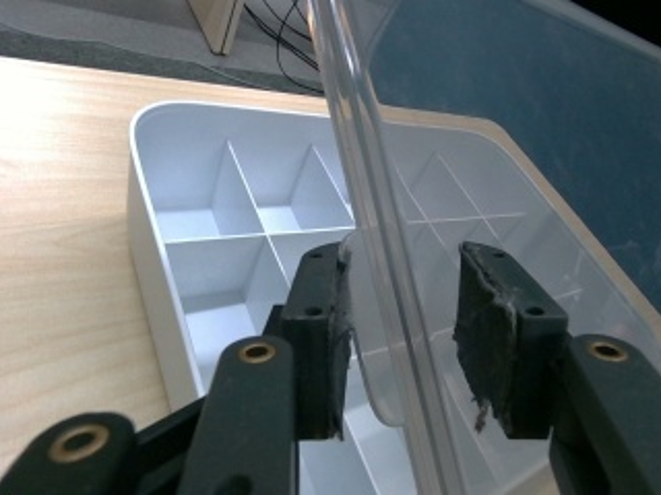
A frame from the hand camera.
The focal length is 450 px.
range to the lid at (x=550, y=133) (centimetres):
19.7
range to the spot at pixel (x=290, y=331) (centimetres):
7.6
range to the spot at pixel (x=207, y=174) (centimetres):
29.2
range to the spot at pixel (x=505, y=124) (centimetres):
18.5
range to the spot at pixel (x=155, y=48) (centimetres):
150.9
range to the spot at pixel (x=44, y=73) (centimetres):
33.0
